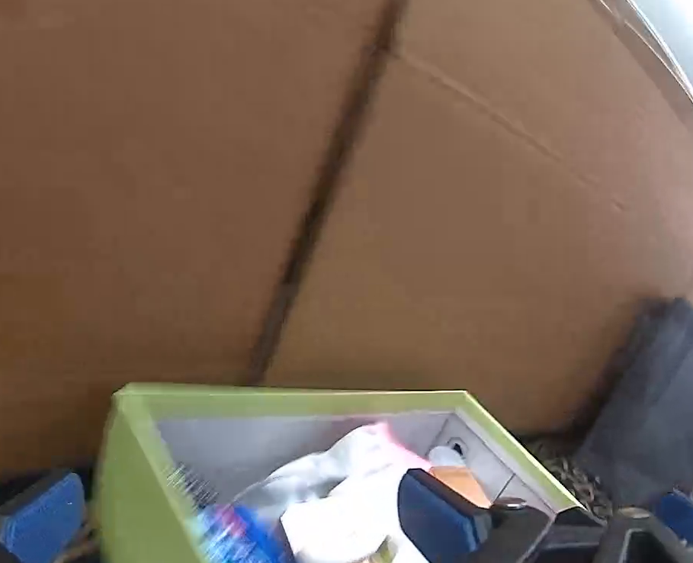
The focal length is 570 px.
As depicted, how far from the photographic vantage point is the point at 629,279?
0.61 metres

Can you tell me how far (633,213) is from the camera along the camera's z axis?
556 millimetres

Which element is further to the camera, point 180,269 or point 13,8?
point 180,269

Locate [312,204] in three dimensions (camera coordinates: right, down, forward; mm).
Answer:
(-19, -45, 331)

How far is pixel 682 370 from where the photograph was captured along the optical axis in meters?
0.57

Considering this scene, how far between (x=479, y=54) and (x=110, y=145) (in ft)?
0.79

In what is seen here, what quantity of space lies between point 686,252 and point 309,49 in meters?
0.66

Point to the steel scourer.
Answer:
[192,483]

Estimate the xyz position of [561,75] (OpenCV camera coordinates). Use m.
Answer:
(0.173, -0.161, 0.403)

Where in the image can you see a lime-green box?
[291,394]

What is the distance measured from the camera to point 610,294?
602 millimetres

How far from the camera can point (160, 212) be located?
275 mm

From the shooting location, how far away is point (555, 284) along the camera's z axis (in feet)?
1.70

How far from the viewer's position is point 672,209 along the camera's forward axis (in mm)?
618

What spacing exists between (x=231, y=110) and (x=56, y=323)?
14.1 cm

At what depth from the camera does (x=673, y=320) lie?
598 mm

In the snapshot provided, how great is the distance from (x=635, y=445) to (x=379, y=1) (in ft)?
1.82

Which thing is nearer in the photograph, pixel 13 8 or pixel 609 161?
pixel 13 8
